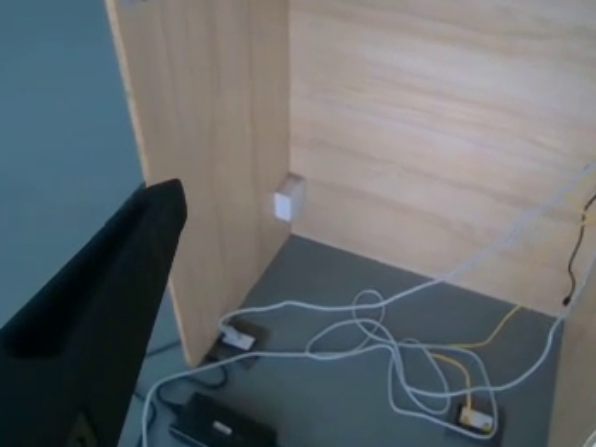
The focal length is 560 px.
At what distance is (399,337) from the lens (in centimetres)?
129.1

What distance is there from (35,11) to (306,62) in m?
1.639

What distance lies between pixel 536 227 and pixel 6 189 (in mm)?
1436

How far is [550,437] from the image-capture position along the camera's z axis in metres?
1.105

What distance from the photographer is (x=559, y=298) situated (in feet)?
4.227

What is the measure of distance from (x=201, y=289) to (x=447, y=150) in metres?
0.573

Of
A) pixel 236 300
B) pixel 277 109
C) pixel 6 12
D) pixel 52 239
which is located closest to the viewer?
pixel 277 109

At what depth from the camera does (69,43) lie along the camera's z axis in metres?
2.180

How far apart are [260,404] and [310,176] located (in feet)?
1.712

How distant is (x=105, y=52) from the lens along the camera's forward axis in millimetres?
2124

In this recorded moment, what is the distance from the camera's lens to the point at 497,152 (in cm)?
111.4

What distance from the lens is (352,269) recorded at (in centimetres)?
142.2

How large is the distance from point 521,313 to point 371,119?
587 millimetres

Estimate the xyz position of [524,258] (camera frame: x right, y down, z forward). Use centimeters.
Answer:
(51.7, 8.1, 125.5)

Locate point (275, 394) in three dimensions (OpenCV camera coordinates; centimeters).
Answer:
(-4.4, 36.0, 121.9)

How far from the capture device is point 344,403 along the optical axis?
1197mm

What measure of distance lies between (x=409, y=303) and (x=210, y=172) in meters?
0.591

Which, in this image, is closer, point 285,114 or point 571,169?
point 571,169

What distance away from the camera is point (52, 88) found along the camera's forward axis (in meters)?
2.004

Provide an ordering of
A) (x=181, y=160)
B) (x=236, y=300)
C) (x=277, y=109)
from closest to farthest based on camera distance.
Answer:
(x=181, y=160) < (x=277, y=109) < (x=236, y=300)

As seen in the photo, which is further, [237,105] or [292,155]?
[292,155]

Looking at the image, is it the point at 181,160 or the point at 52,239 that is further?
the point at 52,239

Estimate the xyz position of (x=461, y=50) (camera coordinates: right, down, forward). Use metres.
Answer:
(0.297, -0.315, 1.011)
